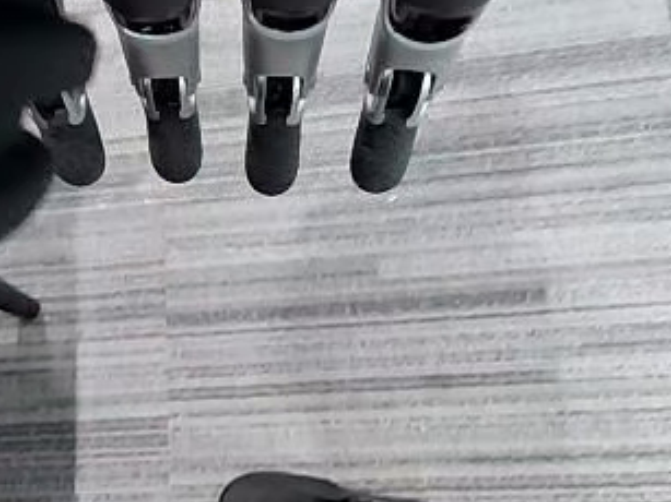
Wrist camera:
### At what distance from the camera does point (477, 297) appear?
609 millimeters

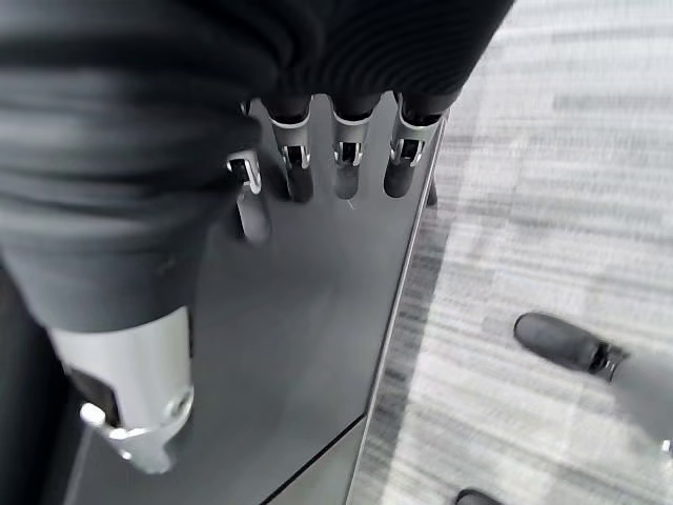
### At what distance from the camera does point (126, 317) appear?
61 millimeters

